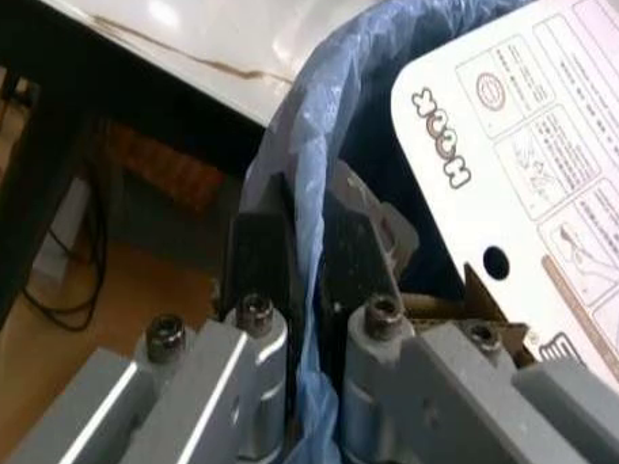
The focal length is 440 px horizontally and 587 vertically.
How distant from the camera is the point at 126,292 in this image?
1064 mm

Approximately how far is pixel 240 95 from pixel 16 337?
0.807m

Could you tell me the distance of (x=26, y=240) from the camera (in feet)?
1.090

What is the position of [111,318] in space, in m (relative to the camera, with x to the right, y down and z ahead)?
(-0.470, 0.155, 1.004)

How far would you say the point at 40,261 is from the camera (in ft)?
2.926

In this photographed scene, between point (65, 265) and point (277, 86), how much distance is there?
0.818m

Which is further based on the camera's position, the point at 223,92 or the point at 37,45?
the point at 223,92

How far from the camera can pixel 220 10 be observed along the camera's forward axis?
13.20 inches

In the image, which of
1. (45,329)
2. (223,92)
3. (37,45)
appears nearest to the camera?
(37,45)

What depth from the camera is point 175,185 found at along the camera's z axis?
114.2 cm

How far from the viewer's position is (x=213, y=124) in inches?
11.19

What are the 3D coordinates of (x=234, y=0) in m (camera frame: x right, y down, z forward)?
(-0.065, -0.148, 0.364)

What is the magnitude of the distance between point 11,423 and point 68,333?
18.2cm

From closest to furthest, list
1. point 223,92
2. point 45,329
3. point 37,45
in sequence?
point 37,45 < point 223,92 < point 45,329

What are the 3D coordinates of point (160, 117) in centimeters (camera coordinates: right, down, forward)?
(-9.6, -5.5, 27.3)

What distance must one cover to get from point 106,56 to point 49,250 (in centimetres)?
82.7

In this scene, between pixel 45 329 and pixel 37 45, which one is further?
pixel 45 329

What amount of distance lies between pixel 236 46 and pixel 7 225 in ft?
0.688

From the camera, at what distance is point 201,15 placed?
311mm

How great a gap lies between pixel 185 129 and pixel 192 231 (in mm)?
967

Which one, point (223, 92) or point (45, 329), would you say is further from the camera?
point (45, 329)

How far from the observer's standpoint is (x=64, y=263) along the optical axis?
939mm

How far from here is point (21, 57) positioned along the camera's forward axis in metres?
0.225
